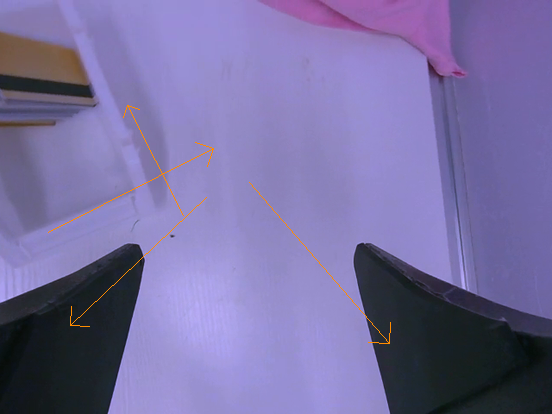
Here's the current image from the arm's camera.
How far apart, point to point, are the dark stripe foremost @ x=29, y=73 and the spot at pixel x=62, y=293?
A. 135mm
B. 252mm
B.
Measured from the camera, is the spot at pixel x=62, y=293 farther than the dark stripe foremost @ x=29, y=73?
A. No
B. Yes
A.
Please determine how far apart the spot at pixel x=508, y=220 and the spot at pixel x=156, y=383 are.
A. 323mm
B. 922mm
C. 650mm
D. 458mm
D.
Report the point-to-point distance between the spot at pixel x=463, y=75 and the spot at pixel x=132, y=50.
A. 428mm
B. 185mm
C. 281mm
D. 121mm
A.
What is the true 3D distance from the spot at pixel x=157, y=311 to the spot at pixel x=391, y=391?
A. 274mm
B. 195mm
A.
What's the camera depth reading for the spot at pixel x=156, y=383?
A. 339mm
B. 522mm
A.
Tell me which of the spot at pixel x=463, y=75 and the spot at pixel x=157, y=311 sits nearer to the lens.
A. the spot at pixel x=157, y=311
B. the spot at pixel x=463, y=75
A.
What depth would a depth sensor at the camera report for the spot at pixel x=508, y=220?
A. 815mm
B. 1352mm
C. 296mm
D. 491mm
D.
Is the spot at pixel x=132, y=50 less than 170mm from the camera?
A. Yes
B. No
B.
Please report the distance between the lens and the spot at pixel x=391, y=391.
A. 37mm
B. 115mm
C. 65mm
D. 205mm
B.
